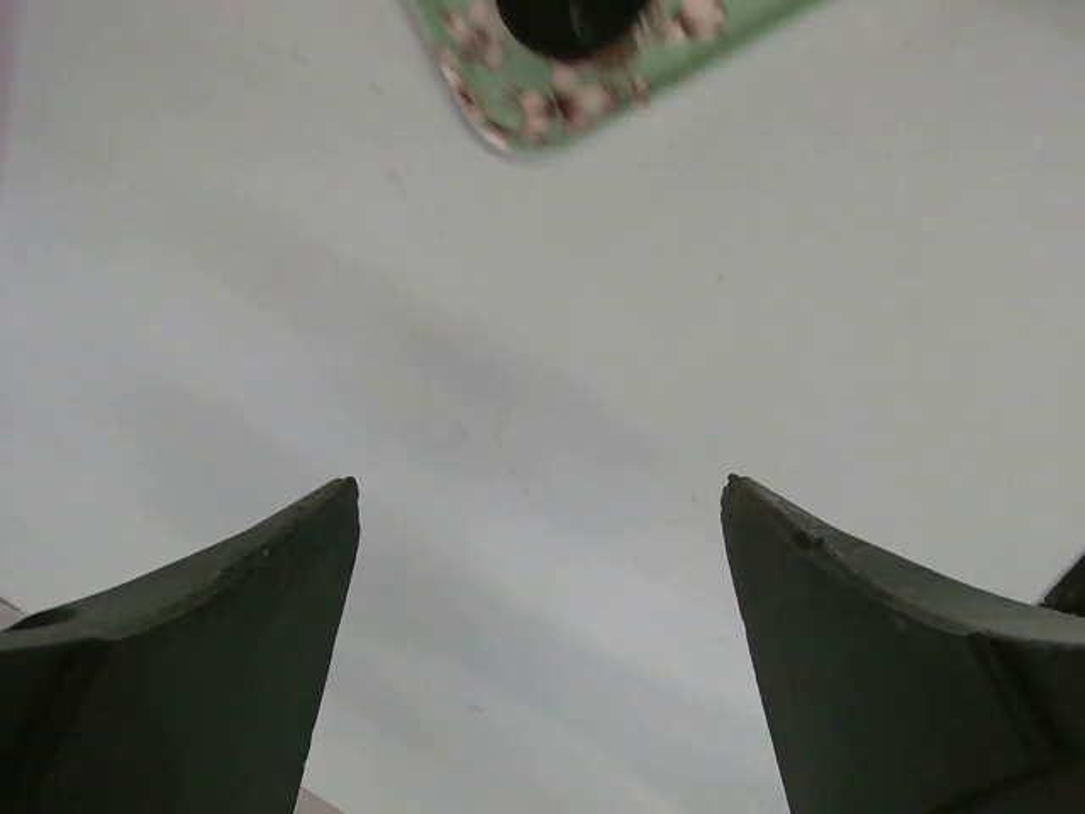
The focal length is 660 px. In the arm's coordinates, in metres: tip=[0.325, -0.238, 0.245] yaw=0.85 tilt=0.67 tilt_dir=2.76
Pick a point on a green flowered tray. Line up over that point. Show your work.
Green flowered tray: pixel (526, 100)
Going straight down, the gripper lands at: (654, 339)
Offset right in the picture ≈ -0.069 m
Offset up in the picture ≈ 0.126 m
Picture right, in the arm's axes = (cos(yaw), sin(yaw)) = (cos(0.85), sin(0.85)) = (0.660, 0.751)
Picture up, in the arm's axes = (-sin(yaw), cos(yaw)) = (-0.751, 0.660)
Move = offset right * picture right + offset up * picture up = -0.069 * (0.660, 0.751) + 0.126 * (-0.751, 0.660) = (-0.140, 0.031) m
Target = tip + move = (0.325, -0.238) + (-0.140, 0.031) = (0.185, -0.207) m
Length of the move = sqrt((-0.140)^2 + 0.031^2) = 0.143 m
Lined up before the move (within 0.02 m)? 0.143 >= 0.02, so no
